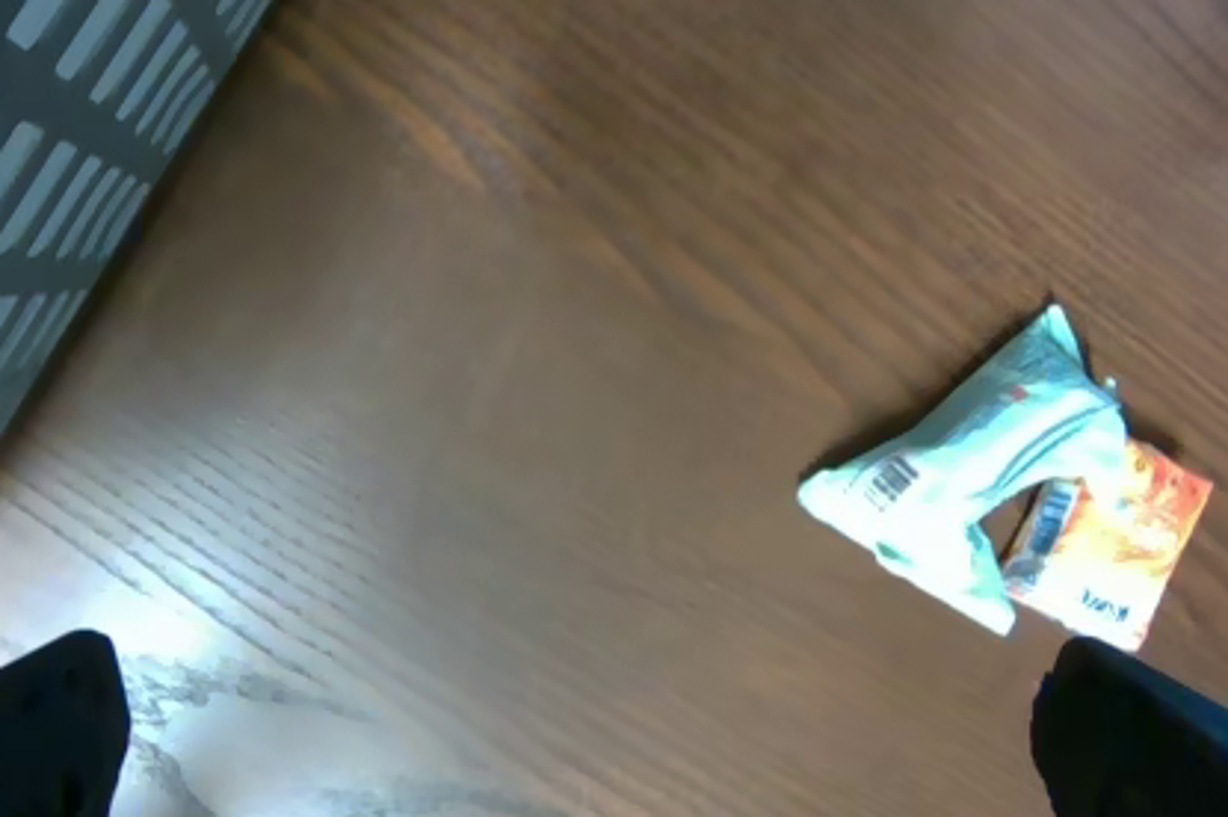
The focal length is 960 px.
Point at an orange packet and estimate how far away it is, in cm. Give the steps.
Position in the image: (1096, 546)
Edge pixels: (1064, 623), (1144, 445)
Span in pixels = √((1144 − 1064)² + (623 − 445)²) = 195 px
Actual span ≈ 7.5 cm
Distance from the camera = focal length × actual span ÷ span in pixels = 960 × 7.5 ÷ 195 = 36.9 cm
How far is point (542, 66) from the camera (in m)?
0.352
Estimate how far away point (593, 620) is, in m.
0.358
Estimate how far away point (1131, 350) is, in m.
0.392
